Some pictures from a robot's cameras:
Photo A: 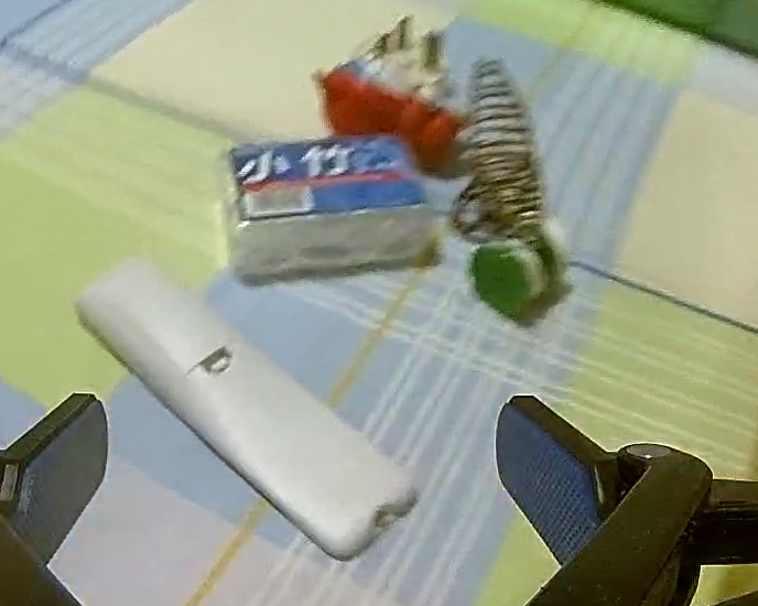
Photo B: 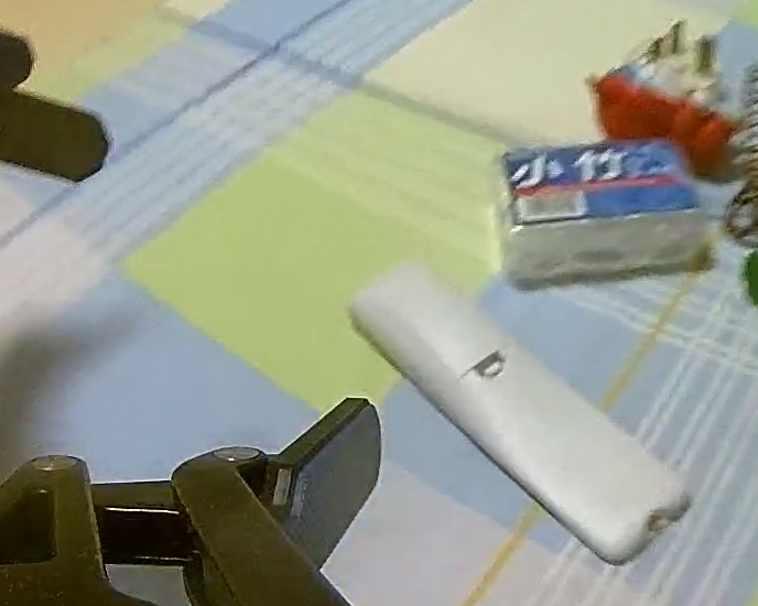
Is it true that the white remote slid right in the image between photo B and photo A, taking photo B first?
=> no
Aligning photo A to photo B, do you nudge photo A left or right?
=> right
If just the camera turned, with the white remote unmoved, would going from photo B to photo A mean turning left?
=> no
